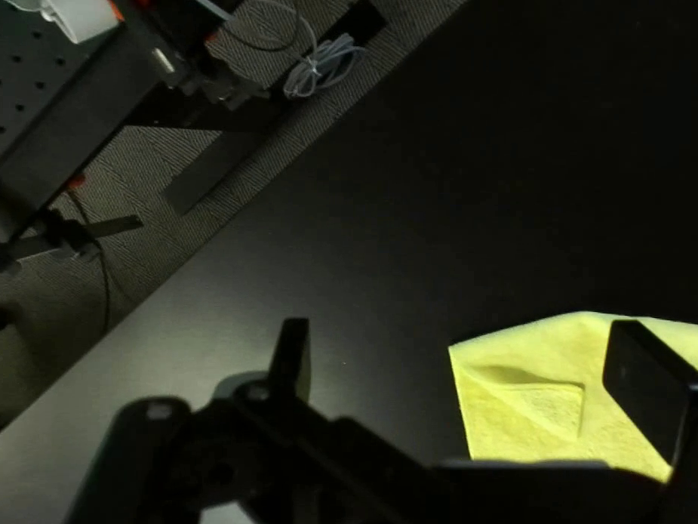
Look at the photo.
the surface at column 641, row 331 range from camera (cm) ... 15
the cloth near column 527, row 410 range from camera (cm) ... 53
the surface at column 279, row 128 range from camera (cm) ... 133
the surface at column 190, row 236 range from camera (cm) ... 144
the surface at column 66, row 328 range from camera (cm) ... 157
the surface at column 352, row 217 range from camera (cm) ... 53
